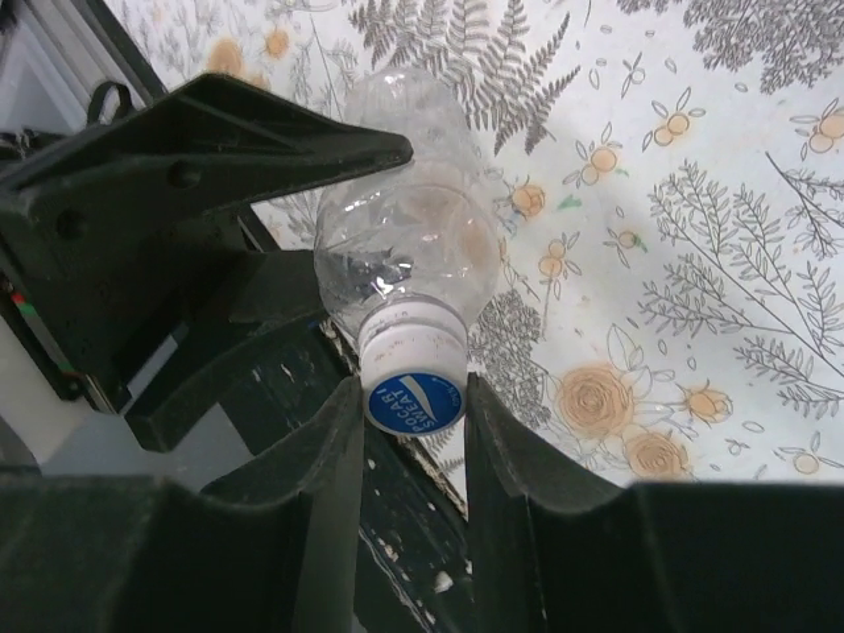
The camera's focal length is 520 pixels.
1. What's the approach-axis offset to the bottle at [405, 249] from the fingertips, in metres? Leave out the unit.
0.038
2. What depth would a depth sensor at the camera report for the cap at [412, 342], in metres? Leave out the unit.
0.131
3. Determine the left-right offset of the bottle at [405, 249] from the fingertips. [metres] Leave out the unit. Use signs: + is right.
-0.004
